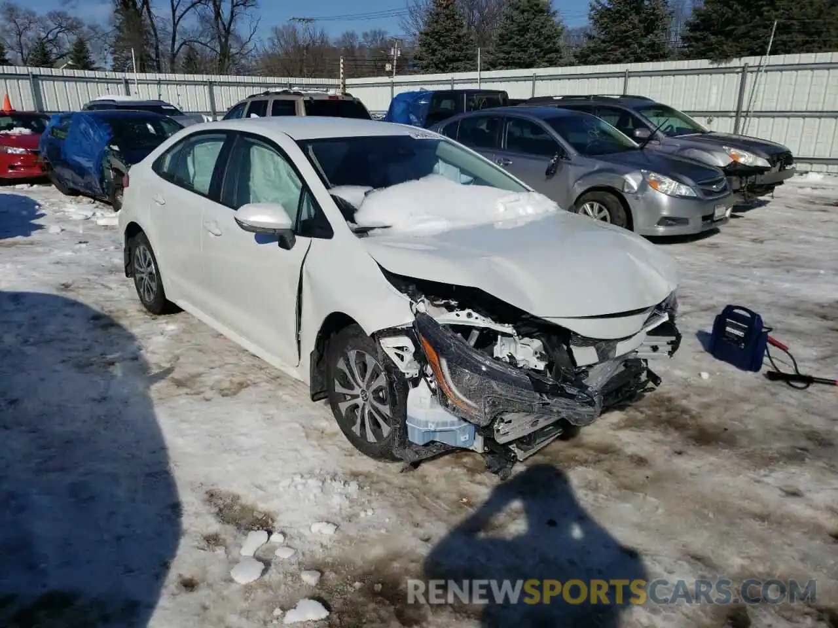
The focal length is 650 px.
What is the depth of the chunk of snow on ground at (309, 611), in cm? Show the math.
Opposite edges: (283, 616), (329, 611)
Actual span ~ 18.0 cm
Span in pixels = sqrt((329 - 283)**2 + (616 - 611)**2) = 46 px
Distance = focal length * actual span / span in pixels = 650 * 18.0 / 46 = 254.3 cm
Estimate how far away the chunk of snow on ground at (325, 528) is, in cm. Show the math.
Opposite edges: (310, 526), (336, 530)
Actual span ~ 12.4 cm
Span in pixels = sqrt((336 - 310)**2 + (530 - 526)**2) = 26 px
Distance = focal length * actual span / span in pixels = 650 * 12.4 / 26 = 310.0 cm
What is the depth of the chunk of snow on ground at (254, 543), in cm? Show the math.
Opposite edges: (264, 530), (240, 555)
Actual span ~ 15.5 cm
Span in pixels = sqrt((264 - 240)**2 + (555 - 530)**2) = 35 px
Distance = focal length * actual span / span in pixels = 650 * 15.5 / 35 = 287.9 cm
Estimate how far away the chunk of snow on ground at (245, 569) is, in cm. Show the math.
Opposite edges: (235, 582), (258, 560)
Actual span ~ 13.6 cm
Span in pixels = sqrt((258 - 235)**2 + (582 - 560)**2) = 32 px
Distance = focal length * actual span / span in pixels = 650 * 13.6 / 32 = 276.2 cm
